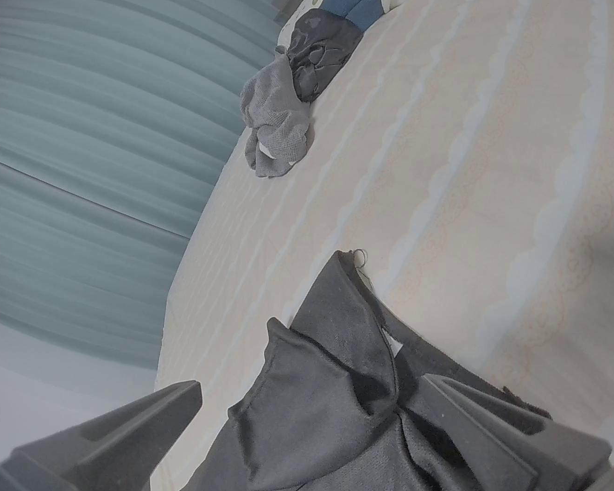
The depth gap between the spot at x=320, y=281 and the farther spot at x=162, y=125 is 41.2 inches.
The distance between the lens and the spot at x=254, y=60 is 48.6 inches.
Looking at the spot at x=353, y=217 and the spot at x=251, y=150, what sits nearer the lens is the spot at x=353, y=217.
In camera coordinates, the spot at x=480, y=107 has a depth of 5.4 inches.
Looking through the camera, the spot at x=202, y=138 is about 53.3 inches away.
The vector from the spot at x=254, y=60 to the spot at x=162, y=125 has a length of 26.5 inches.
